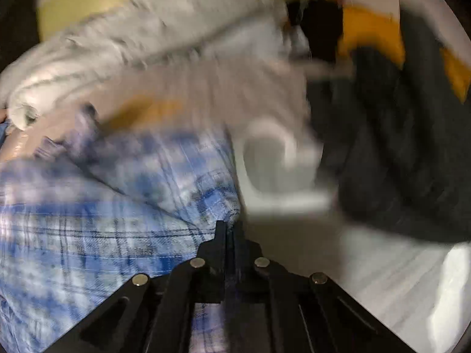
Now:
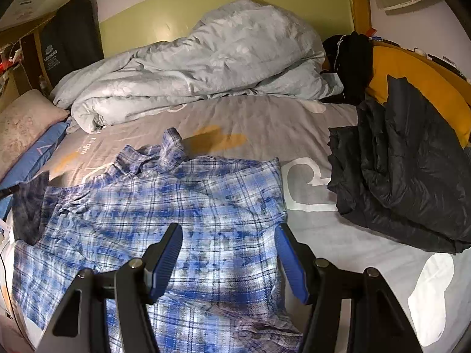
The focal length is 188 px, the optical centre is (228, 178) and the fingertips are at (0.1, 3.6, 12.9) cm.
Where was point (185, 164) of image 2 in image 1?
[98, 149]
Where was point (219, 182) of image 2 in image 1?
[134, 170]
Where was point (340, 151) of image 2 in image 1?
[333, 107]
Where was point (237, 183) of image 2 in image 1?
[160, 171]
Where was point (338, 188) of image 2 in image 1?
[343, 170]
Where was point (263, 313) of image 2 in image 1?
out of view
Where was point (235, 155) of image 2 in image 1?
[165, 127]
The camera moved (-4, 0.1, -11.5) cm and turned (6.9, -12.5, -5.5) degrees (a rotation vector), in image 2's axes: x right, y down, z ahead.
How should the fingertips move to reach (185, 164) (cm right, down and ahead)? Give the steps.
Same point in image 1: (98, 149)
Lens distortion: too large to triangulate
Depth by eye ~ 35.1 cm
Right of the camera ~ -8.2 cm
Down from the camera ~ -2.6 cm
Offset = (right, down, depth) - fingertips = (-8.2, -2.6, 35.1) - (0.1, 3.6, 12.9) = (-8.3, -6.2, 22.2) cm
Would the fingertips close on that exact spot? no
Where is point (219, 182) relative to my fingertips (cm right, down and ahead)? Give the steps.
Same point in image 1: (134, 170)
Lens distortion: too large to triangulate
Depth by eye ~ 30.3 cm
Right of the camera = (x - centre x) * depth / focal length = (219 - 228) * 30.3 / 188 = -1.5 cm
Down from the camera = (y - centre y) * depth / focal length = (182 - 178) * 30.3 / 188 = 0.6 cm
Offset = (right, down, depth) - fingertips = (-1.5, 0.6, 30.3) - (0.1, 3.6, 12.9) = (-1.6, -3.0, 17.4) cm
Would the fingertips close on that exact spot? no
